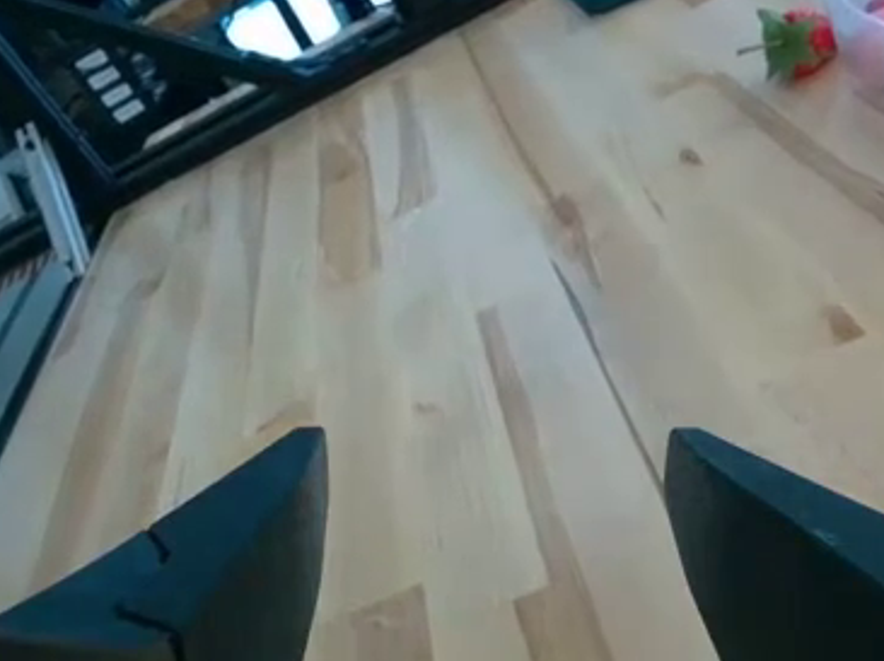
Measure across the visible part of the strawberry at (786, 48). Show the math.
Real size ≈ 3.2 cm
Edges: (786, 13), (786, 78)
Apparent size = 78 − 13 = 65 px
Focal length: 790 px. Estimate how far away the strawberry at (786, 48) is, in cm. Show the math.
Depth = focal length × real size / apparent size = 790 × 3.2 / 65 = 38.9 cm
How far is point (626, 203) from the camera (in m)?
0.387
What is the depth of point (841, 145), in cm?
34.7
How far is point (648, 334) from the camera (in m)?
0.315
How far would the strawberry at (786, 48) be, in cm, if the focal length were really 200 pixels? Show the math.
Depth = focal length × real size / apparent size = 200 × 3.2 / 65 = 9.8 cm
